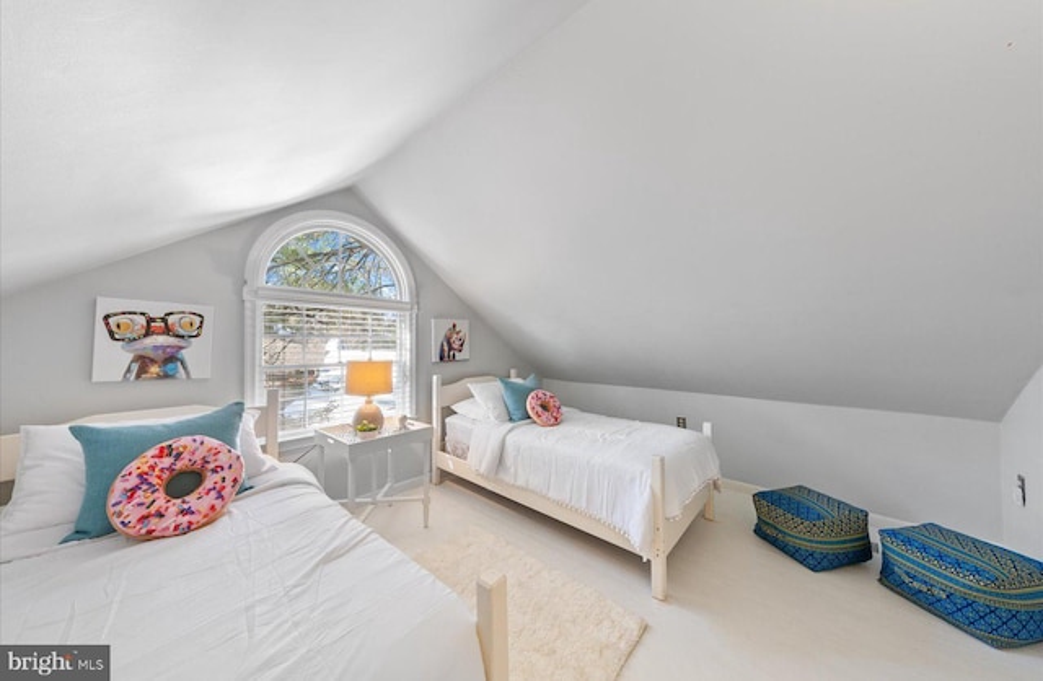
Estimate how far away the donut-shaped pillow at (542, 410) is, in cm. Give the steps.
Endpoints: (543, 389), (543, 427)
Actual size ≈ 31.3 cm
Size in pixels = 427 - 389 = 38 px
Focal length ≈ 370 px
Distance from the camera = focal length * actual size / size in pixels = 370 * 31.3 / 38 = 304.8 cm
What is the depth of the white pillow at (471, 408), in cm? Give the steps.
Endpoints: (450, 405), (487, 418)
Actual size ≈ 34.5 cm
Size in pixels = sqrt((487 - 450)^2 + (418 - 405)^2) = 39 px
Distance from the camera = focal length * actual size / size in pixels = 370 * 34.5 / 39 = 327.3 cm
